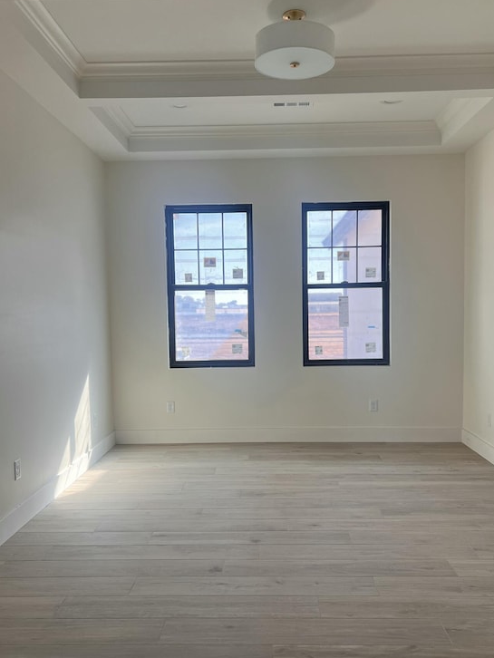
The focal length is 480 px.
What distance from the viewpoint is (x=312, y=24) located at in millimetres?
2817

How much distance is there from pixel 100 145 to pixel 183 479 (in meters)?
3.11

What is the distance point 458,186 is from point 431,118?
798 millimetres

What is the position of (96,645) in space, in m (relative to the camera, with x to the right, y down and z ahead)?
(-0.63, 1.33, 2.03)

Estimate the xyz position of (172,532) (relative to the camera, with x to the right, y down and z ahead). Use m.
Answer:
(-0.47, 1.29, 3.07)

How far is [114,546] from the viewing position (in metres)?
2.91

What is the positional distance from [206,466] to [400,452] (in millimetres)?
1885

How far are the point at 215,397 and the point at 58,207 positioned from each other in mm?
2372

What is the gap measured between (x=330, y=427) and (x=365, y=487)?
1313 millimetres

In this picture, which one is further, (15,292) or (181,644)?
(15,292)

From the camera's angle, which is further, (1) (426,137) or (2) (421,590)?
(1) (426,137)

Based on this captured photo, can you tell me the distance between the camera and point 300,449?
4.82 metres

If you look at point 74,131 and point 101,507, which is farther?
point 74,131

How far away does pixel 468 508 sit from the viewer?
131 inches

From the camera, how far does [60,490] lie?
3.82 metres

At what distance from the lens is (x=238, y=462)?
4.44m

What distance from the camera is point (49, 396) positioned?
3.66m

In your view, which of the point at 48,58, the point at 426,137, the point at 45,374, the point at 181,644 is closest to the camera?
the point at 181,644

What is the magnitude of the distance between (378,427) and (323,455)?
0.80 meters

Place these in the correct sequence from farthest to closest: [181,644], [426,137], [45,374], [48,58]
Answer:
[426,137] > [45,374] > [48,58] > [181,644]

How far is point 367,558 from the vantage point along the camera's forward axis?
2.67 m

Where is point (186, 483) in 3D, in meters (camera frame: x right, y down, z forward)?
(-0.49, 1.26, 3.93)

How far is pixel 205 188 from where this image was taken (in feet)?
16.6
